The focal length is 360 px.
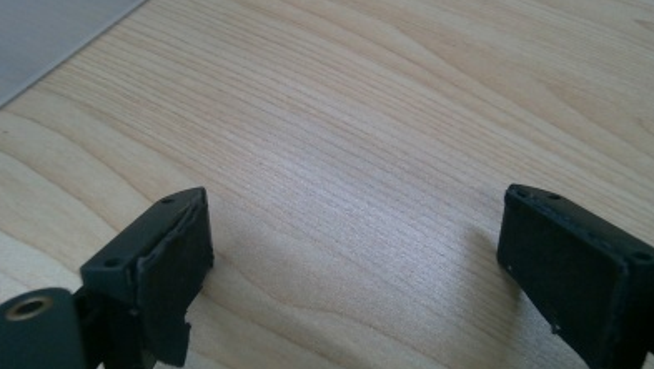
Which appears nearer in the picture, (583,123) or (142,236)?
(142,236)

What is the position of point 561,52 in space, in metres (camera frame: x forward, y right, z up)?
(0.139, 0.091, 0.051)

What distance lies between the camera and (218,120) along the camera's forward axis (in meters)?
0.123

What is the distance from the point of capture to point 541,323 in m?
0.093

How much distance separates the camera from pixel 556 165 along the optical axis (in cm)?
11.5

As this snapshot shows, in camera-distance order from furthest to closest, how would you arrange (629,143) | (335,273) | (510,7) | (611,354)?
(510,7) > (629,143) > (335,273) > (611,354)

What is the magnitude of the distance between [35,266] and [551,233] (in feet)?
0.421

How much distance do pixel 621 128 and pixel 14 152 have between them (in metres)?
0.202

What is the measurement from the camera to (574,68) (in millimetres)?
135

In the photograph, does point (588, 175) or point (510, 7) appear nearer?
point (588, 175)

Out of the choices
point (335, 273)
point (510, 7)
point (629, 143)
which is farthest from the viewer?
point (510, 7)

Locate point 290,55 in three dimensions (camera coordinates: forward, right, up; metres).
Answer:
(0.137, -0.014, 0.049)

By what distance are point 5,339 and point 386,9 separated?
0.510ft

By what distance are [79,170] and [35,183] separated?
0.013 m

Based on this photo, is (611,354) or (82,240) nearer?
(611,354)

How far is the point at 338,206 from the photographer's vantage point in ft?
0.356

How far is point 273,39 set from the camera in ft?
0.466

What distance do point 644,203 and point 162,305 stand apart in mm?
134

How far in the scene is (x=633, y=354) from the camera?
0.060m

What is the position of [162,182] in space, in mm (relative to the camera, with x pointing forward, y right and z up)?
(112, -51, 1)

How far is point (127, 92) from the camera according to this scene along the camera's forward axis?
5.08 inches

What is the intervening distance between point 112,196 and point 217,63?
61 mm

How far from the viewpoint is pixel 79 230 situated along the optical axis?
104mm
